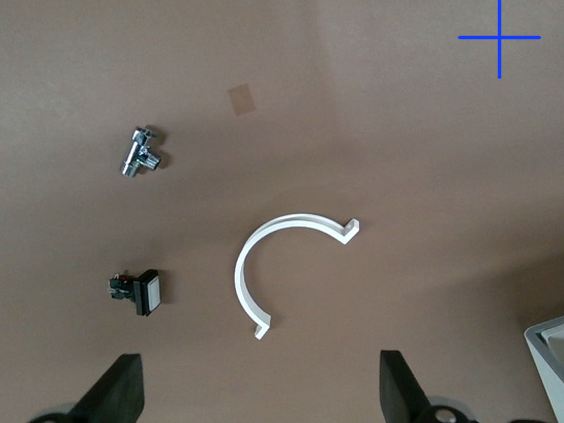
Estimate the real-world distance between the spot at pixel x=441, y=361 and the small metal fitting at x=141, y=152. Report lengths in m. 0.470 m
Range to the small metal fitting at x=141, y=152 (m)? 0.456 m
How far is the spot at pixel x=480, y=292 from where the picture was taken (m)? 0.499 m
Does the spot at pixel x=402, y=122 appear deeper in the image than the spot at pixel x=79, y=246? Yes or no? no
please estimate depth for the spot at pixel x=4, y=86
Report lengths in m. 0.454 m
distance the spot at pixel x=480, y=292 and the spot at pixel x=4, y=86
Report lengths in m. 0.616 m
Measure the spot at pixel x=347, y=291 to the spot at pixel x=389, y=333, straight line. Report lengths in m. 0.086 m
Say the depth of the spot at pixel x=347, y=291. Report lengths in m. 0.511 m
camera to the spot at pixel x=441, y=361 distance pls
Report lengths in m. 0.537 m
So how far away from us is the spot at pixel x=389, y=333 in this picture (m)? 0.528 m
